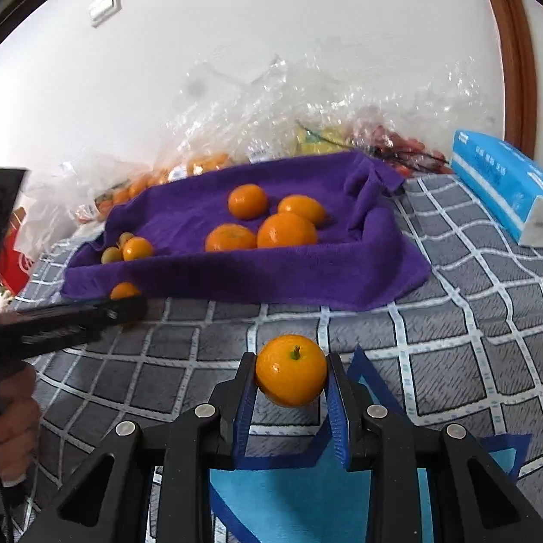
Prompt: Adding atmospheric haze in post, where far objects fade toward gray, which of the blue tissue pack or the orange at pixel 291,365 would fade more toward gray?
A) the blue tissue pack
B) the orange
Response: A

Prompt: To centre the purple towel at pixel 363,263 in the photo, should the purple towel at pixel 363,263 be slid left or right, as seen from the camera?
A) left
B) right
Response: A

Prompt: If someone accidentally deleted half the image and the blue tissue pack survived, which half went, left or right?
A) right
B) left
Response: B

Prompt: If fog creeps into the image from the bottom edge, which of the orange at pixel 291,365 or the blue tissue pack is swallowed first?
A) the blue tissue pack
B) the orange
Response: B

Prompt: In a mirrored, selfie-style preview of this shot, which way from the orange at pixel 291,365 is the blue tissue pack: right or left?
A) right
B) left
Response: B

